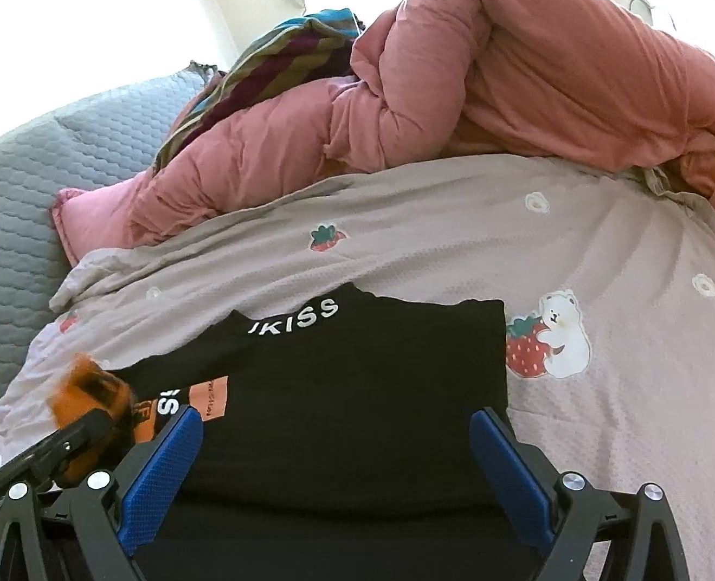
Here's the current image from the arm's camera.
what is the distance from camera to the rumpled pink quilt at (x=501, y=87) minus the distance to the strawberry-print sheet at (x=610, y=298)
18.0 cm
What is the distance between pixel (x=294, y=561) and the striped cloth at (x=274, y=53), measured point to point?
69.6 cm
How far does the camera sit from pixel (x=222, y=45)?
194.9 cm
